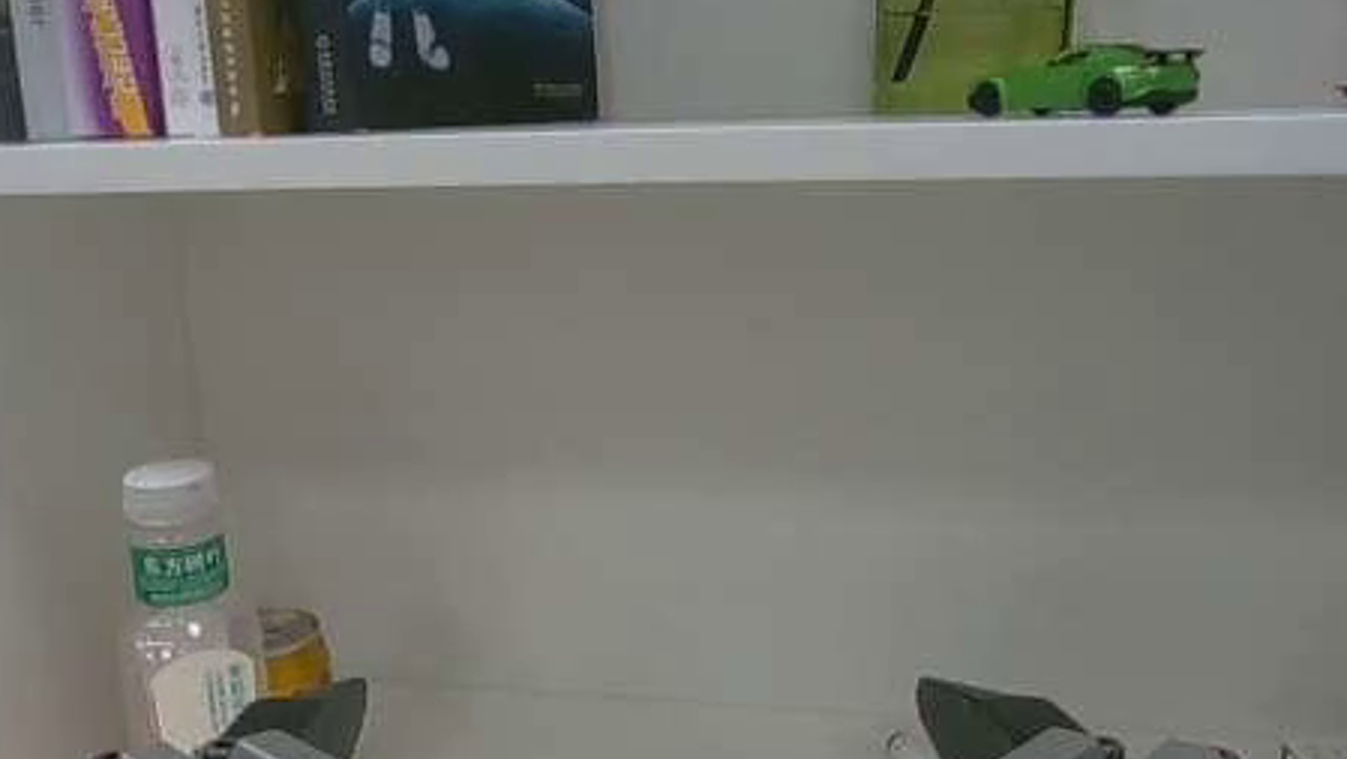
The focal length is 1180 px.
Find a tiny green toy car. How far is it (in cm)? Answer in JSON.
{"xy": [1096, 76], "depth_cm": 40.1}
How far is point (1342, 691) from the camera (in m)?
0.633
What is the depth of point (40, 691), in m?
0.581
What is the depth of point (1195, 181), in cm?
58.3
